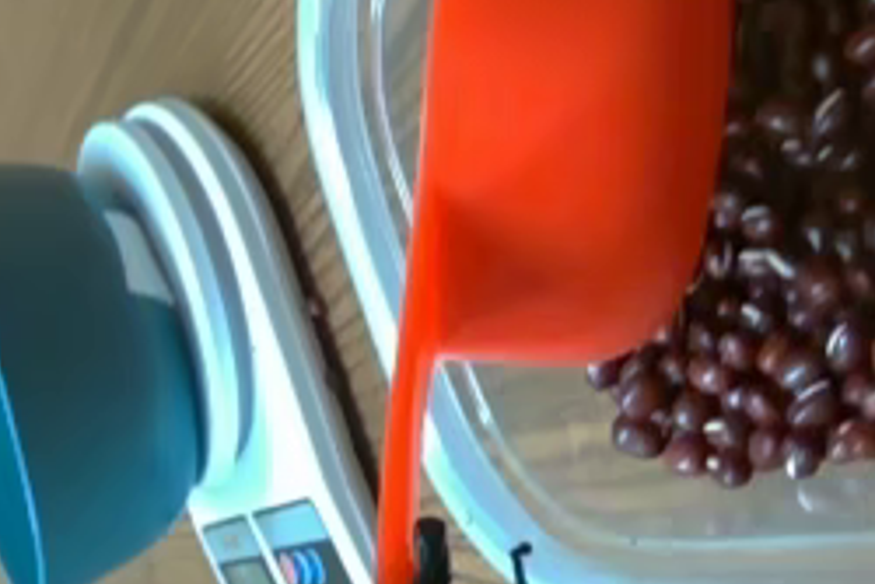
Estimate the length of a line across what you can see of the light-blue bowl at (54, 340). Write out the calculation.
Physical size ≈ 14.0 cm
Edges: (7, 164), (117, 566)
Size in pixels = √((117 − 7)² + (566 − 164)²) = 417 px
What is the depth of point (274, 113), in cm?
38.3
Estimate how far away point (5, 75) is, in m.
0.704
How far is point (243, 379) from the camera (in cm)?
38.2
